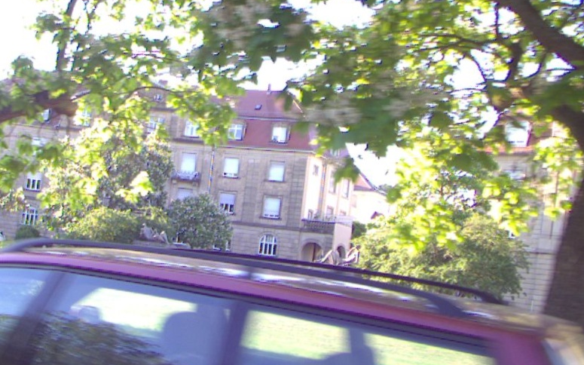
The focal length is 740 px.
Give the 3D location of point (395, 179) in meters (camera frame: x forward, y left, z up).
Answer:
(12.90, -1.68, 0.03)

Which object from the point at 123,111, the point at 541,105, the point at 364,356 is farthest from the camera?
the point at 123,111

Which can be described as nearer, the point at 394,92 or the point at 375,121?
the point at 375,121

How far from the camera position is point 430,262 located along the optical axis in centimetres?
4650

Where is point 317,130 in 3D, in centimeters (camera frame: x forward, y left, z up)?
(658, -20, 42)

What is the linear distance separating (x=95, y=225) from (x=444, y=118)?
49.6m

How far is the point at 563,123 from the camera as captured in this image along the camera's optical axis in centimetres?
866

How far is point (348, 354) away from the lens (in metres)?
2.76

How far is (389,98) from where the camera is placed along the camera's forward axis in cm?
658

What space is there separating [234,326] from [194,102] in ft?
41.6

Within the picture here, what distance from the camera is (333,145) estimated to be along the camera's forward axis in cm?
625

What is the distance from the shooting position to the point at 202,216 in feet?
215

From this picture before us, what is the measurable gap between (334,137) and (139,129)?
10373mm

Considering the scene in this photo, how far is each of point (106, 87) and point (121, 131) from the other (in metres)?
2.96

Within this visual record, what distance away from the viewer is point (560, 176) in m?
13.1

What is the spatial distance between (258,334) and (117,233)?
175 feet

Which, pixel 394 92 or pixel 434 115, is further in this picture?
pixel 434 115

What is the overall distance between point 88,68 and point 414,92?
5456mm

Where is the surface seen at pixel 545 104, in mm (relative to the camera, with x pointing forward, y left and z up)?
(6985, -2169, 631)

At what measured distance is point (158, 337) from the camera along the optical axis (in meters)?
3.34

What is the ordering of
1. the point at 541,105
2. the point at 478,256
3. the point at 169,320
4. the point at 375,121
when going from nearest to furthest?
the point at 169,320, the point at 375,121, the point at 541,105, the point at 478,256

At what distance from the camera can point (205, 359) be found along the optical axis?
12.4 ft
